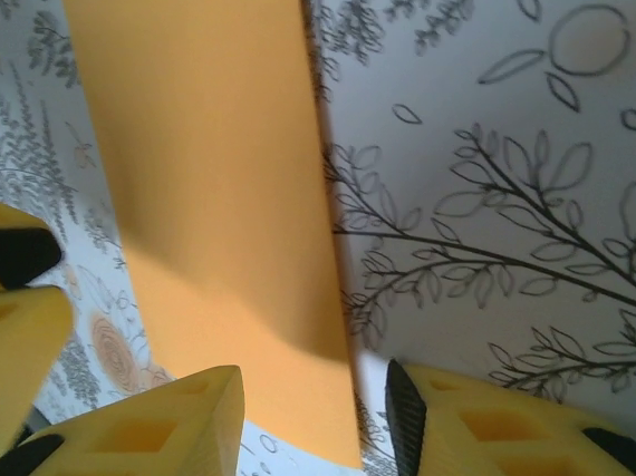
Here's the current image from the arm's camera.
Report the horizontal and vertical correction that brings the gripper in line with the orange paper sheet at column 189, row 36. 3.1 centimetres to the left, 6.7 centimetres up
